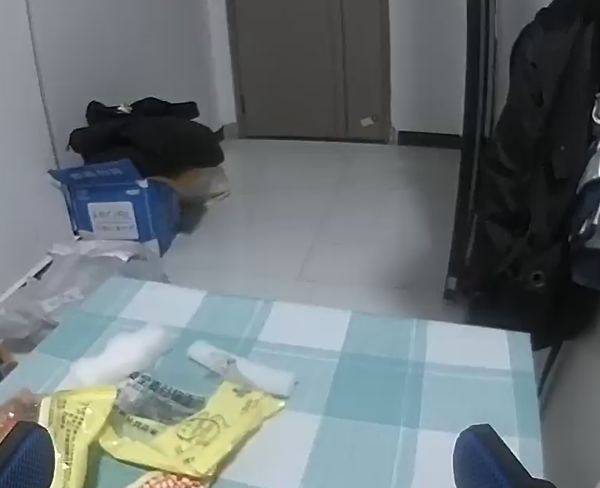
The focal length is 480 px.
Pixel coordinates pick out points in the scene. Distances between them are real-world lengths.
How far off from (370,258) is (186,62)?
1.357 m

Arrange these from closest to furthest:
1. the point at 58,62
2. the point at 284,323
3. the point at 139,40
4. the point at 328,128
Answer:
1. the point at 284,323
2. the point at 58,62
3. the point at 139,40
4. the point at 328,128

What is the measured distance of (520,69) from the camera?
0.448 meters

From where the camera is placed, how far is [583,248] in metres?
0.427

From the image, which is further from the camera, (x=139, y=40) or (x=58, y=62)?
(x=139, y=40)

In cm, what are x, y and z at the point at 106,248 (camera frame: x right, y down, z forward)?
(-52.2, 0.7, 123.6)

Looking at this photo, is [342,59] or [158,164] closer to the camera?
[158,164]

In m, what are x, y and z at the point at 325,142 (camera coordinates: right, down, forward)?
(0.137, -0.525, 2.470)

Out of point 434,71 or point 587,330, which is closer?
point 587,330

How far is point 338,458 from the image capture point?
0.963 ft

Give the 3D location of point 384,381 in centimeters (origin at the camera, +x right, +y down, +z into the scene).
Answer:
(6.7, 10.4, 35.6)

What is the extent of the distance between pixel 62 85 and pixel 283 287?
2.931 feet

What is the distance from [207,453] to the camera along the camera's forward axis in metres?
0.266

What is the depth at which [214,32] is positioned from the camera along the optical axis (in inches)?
91.94

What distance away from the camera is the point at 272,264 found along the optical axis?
1.366 meters

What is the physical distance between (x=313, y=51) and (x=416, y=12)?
22.33 inches

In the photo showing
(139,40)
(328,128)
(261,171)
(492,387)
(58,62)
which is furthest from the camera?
(328,128)

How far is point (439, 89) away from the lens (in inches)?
90.56

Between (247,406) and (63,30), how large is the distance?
54.08 inches

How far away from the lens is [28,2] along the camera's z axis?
1.066m

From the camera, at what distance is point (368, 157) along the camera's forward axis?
88.23 inches

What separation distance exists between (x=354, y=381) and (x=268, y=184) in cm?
164.6

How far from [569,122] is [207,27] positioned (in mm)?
2247
